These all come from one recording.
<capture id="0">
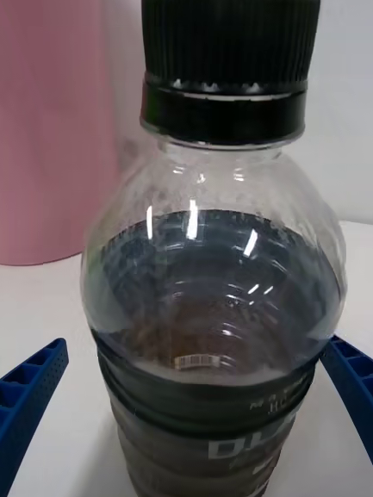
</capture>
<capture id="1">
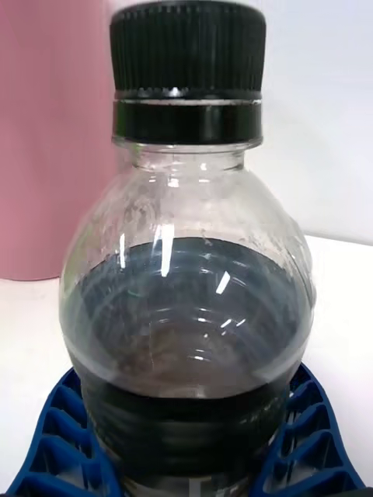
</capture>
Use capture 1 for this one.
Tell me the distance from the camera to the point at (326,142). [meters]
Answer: 0.277 m
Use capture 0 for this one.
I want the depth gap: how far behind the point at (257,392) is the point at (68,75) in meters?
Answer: 0.148 m
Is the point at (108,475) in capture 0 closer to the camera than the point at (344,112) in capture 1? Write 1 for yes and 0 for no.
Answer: 1
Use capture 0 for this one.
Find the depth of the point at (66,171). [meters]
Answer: 0.256 m
